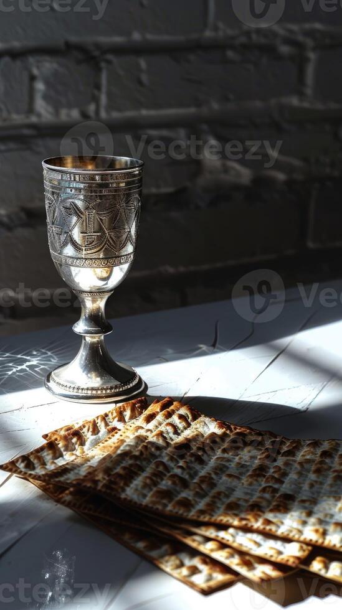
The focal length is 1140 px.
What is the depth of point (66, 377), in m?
0.697
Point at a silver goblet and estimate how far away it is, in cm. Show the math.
Position in the image: (93, 262)
Edges: (93, 157), (96, 402)
Size in the image = √((96 − 93)² + (402 − 157)²) = 245 px
True size ≈ 14.3 cm
Distance from the camera = focal length × true size / size in the image = 1140 × 14.3 / 245 = 66.5 cm
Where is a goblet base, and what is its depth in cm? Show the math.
Position in the image: (93, 391)
Edges: (45, 384), (144, 386)
Size in the image = √((144 − 45)² + (386 − 384)²) = 99 px
True size ≈ 6.0 cm
Distance from the camera = focal length × true size / size in the image = 1140 × 6.0 / 99 = 69.1 cm
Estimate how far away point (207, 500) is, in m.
0.558
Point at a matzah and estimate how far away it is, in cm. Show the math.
Position in the image: (157, 527)
Edges: (37, 484), (284, 576)
Size in the image = √((284 − 37)² + (576 − 484)²) = 264 px
True size ≈ 12.6 cm
Distance from the camera = focal length × true size / size in the image = 1140 × 12.6 / 264 = 54.4 cm
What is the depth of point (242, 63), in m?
0.918
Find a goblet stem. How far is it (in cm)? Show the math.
Position in the image: (94, 360)
Edges: (90, 292), (95, 401)
Size in the image = √((95 − 90)² + (401 − 292)²) = 109 px
True size ≈ 6.6 cm
Distance from the camera = focal length × true size / size in the image = 1140 × 6.6 / 109 = 69.0 cm
